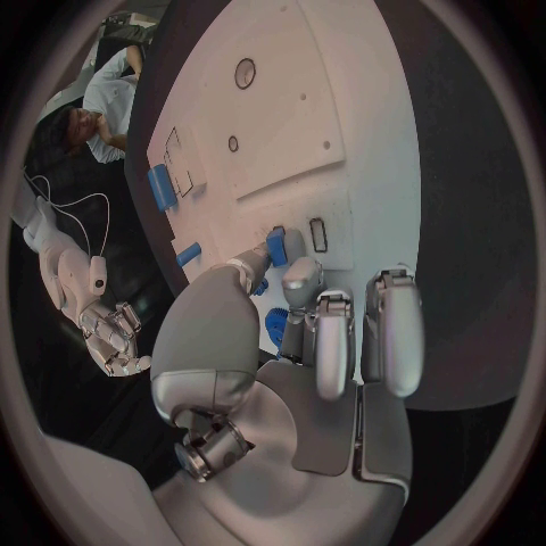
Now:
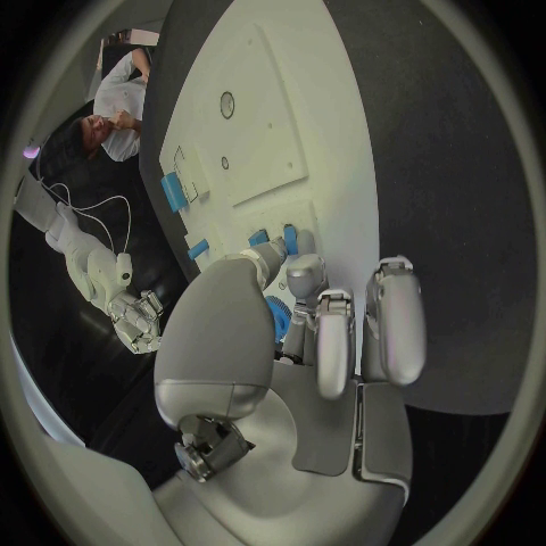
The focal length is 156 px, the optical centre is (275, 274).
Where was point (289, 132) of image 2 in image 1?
[327, 107]
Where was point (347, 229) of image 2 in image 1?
[386, 224]
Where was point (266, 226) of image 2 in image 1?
[284, 222]
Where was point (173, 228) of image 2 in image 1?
[158, 232]
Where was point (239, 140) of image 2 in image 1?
[257, 114]
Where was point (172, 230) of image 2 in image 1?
[156, 235]
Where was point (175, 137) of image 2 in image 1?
[169, 122]
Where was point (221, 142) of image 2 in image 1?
[230, 119]
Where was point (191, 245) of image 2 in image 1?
[179, 250]
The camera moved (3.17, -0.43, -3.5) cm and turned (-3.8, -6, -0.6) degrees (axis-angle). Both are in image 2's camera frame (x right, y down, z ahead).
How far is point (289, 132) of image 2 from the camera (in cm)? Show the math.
Same point in image 1: (327, 107)
Lens distortion: too large to triangulate
Estimated depth ≈ 10.0 cm
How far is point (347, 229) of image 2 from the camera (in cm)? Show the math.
Same point in image 1: (386, 224)
Lens distortion: too large to triangulate
Estimated depth ≈ 11.9 cm
